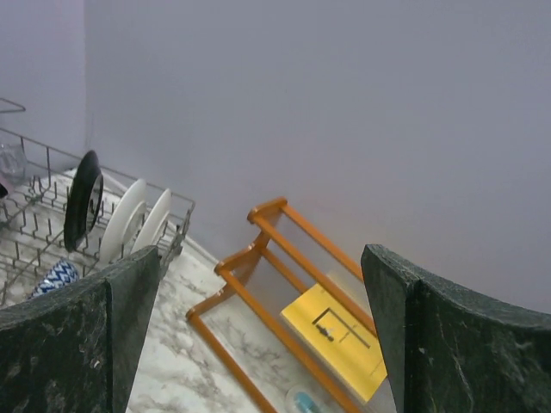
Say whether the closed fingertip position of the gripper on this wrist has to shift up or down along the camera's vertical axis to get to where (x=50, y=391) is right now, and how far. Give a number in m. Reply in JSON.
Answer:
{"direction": "down", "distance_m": 0.022}

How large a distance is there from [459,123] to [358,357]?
0.448 metres

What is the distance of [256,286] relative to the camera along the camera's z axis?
83.1 cm

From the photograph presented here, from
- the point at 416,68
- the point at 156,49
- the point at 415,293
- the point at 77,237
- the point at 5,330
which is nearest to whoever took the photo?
the point at 5,330

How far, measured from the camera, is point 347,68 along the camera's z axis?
0.577 meters

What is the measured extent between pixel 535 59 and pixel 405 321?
0.520 meters

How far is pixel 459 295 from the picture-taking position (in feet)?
0.284

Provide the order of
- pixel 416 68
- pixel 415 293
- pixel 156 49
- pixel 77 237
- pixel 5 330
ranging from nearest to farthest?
pixel 5 330 < pixel 415 293 < pixel 416 68 < pixel 77 237 < pixel 156 49

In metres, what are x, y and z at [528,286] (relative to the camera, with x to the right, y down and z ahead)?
(0.421, 0.132, 0.562)

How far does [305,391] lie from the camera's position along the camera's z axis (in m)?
0.717

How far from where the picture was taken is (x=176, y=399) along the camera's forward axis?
0.631 meters

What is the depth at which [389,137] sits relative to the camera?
58.5cm

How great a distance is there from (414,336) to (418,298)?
1.2 cm

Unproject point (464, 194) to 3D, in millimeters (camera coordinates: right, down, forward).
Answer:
(311, -22, 559)

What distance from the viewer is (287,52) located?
0.620 m

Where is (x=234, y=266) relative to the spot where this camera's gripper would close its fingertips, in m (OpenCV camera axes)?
(-0.085, 0.107, 0.581)

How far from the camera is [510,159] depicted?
50.7 centimetres

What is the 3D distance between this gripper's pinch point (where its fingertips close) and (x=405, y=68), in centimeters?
49.8

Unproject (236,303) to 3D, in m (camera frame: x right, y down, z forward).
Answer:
(-0.101, 0.236, 0.841)

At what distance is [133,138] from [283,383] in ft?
2.381

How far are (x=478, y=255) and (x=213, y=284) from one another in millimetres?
593

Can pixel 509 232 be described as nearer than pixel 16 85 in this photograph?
Yes

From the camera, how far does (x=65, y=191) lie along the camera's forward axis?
921mm

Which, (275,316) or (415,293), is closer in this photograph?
(415,293)

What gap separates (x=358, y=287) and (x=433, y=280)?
63.4 cm

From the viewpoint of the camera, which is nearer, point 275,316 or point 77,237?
point 77,237

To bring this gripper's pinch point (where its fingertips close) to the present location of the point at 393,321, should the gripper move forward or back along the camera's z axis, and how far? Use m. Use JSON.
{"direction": "back", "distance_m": 0.036}
